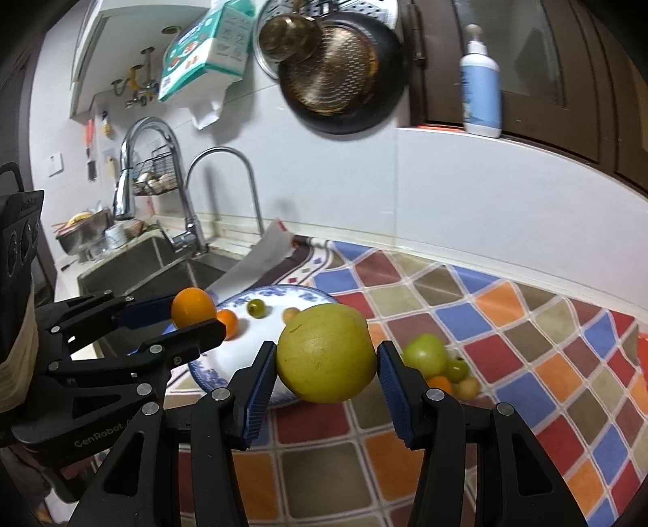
Q: Tell me which of the big yellow-green fruit at (326, 359) and the bench at (506, 324) is more distant from the lens. Answer in JSON.
A: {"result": "bench"}
Q: How far is the spot at pixel (121, 305) from where the picture was taken? Use centimeters. Answer in JSON.
A: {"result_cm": 12.4}
Q: Looking at this photo, would you say the spot at pixel (472, 187) is nearer to the camera than the spot at pixel (318, 442)? Answer in JSON.
A: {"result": false}
Q: The spot at pixel (331, 386) or the spot at pixel (158, 213): which one is nearer the camera? Answer in JSON.
A: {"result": "spot at pixel (331, 386)"}
